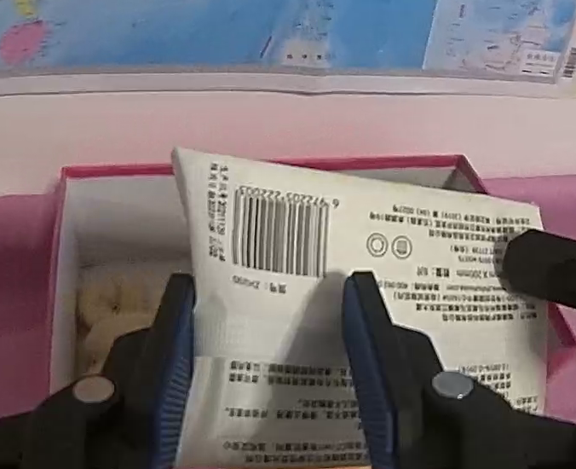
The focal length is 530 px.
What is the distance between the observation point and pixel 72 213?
31.5cm

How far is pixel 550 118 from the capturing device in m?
0.41

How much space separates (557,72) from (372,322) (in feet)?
1.23

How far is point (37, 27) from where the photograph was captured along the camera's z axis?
279 mm

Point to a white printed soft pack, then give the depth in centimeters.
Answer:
(277, 318), 10.9 centimeters

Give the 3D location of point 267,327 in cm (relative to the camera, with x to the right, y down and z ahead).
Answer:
(-0.4, 1.9, 10.8)

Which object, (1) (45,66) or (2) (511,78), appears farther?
(2) (511,78)

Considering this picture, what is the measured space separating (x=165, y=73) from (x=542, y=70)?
29.2 centimetres

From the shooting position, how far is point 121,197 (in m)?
0.32

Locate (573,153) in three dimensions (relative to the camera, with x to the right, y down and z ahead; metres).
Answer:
(0.271, -0.068, 0.442)

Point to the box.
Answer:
[70,234]

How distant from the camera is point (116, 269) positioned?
1.185ft

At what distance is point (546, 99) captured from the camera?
39.4cm

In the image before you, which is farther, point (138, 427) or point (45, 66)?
point (45, 66)

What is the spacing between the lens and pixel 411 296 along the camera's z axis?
0.13 meters

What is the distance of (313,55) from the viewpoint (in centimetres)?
32.9

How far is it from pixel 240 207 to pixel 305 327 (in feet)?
0.10

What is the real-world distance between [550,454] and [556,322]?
24.5 centimetres
